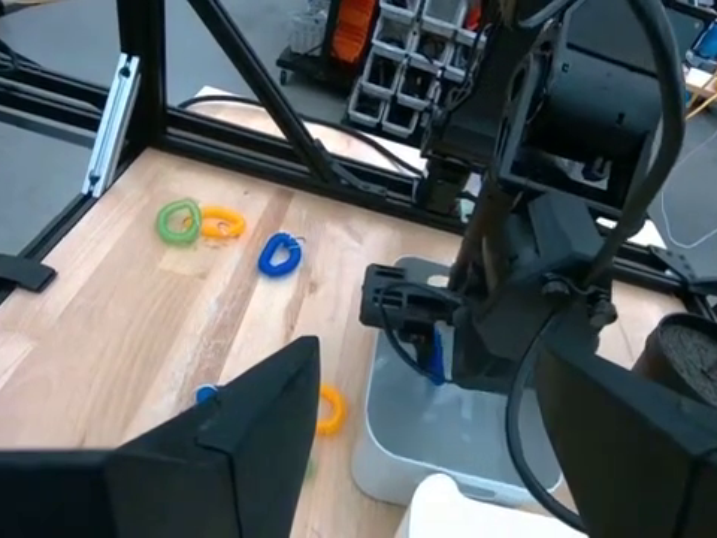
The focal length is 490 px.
farther item, point (41, 177) vs point (486, 323) = point (41, 177)
farther item, point (493, 487) vs point (398, 251) = point (398, 251)
farther item, point (371, 73) vs point (602, 54) = point (371, 73)
lens-to-point (557, 162) distance (m) = 0.252
measured distance point (398, 251) to point (602, 54) (m) = 0.345
point (371, 73) distance from point (493, 487) (m) = 2.105
